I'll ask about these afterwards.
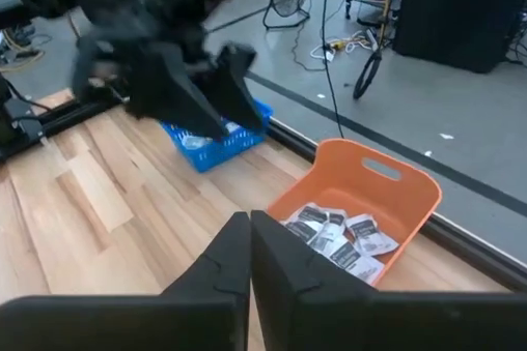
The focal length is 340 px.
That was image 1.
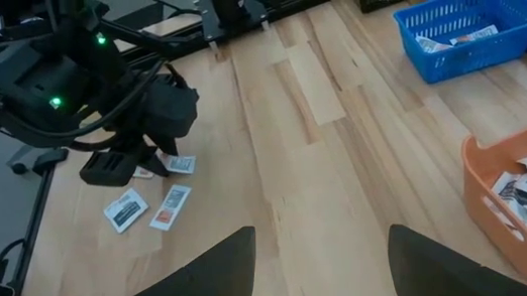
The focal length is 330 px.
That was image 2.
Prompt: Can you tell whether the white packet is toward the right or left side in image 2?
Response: Left.

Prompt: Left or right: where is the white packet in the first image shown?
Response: Right.

